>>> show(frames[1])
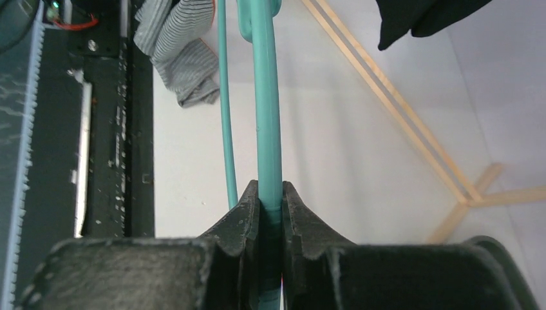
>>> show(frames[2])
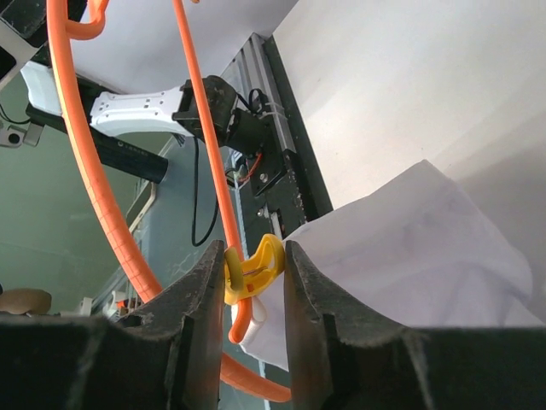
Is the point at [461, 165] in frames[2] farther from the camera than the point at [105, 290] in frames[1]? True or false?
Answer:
true
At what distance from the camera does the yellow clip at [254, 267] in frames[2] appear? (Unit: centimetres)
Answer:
about 13.7 cm
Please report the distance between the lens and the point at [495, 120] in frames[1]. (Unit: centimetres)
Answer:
about 61.4 cm
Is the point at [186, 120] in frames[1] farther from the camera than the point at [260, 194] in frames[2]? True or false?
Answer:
false
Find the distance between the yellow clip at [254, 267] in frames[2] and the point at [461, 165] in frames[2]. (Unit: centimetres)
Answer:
about 26.9 cm
